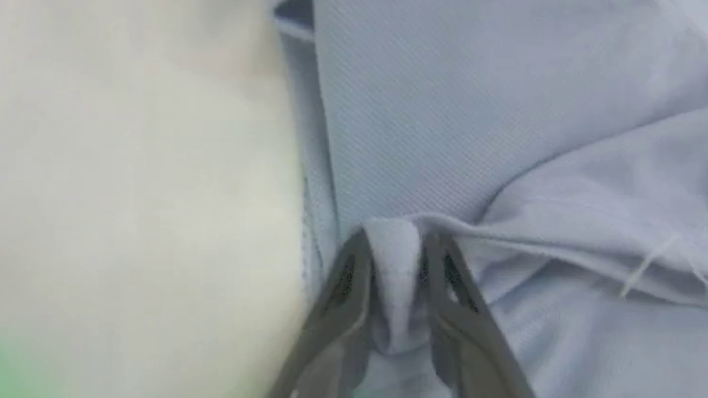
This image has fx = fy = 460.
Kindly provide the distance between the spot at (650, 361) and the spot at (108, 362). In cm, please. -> 12.8 cm
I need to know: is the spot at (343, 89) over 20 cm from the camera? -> no
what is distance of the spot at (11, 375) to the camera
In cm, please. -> 8.2 cm
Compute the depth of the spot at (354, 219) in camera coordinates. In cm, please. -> 10.2 cm
